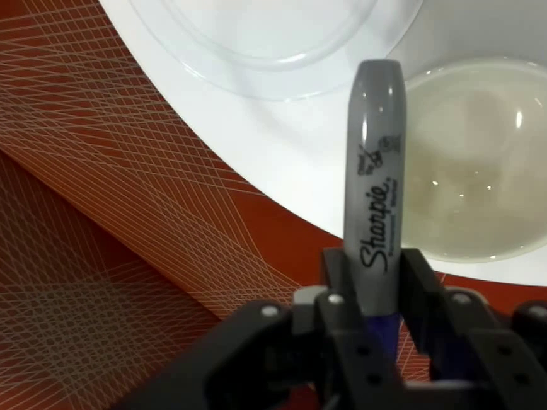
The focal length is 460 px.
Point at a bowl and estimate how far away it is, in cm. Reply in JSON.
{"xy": [509, 164], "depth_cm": 28.3}
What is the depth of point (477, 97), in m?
0.26
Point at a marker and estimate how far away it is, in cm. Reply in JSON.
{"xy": [373, 138], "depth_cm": 15.1}
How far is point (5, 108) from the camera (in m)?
0.72
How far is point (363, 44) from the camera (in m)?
0.27
